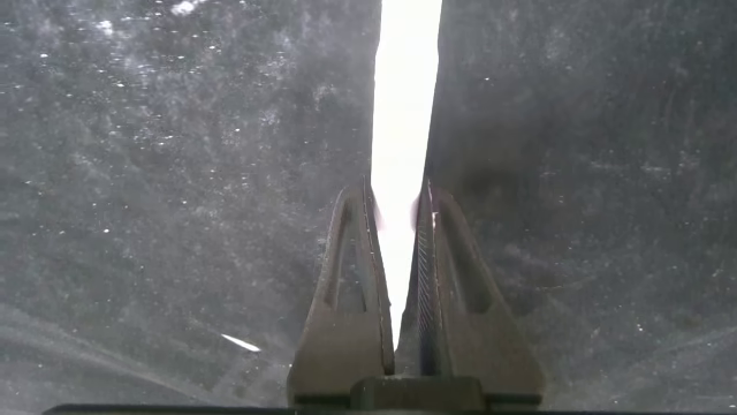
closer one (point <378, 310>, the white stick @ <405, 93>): Point <378, 310>.
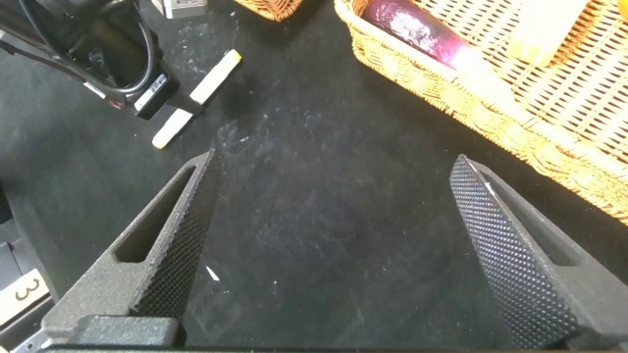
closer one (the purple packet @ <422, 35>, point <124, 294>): Point <124, 294>.
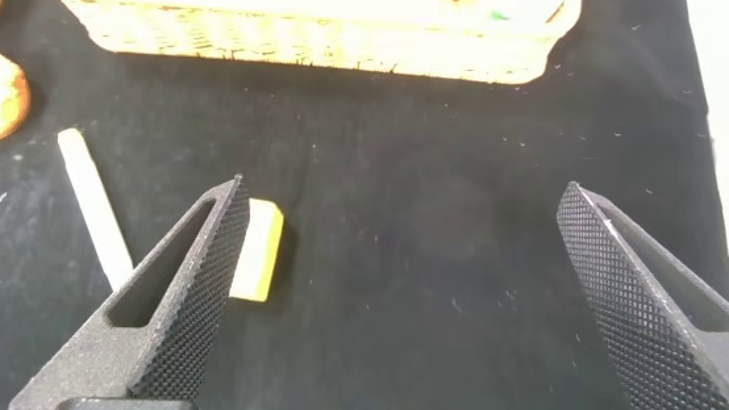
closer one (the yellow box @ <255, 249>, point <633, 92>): The yellow box @ <255, 249>.
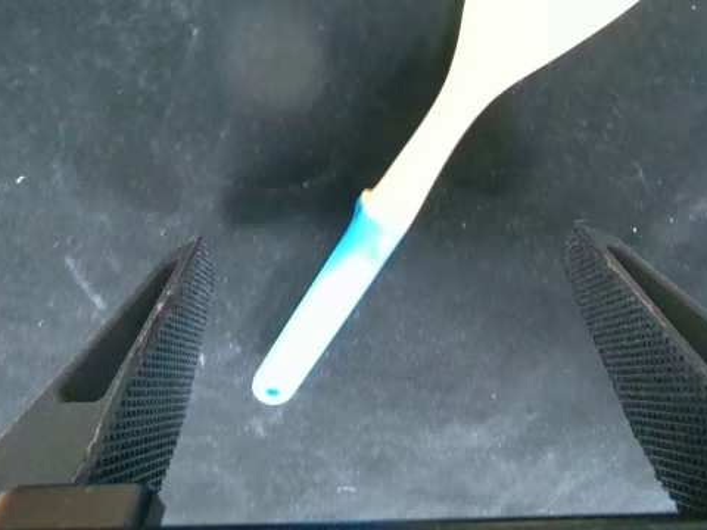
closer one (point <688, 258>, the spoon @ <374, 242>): The spoon @ <374, 242>.
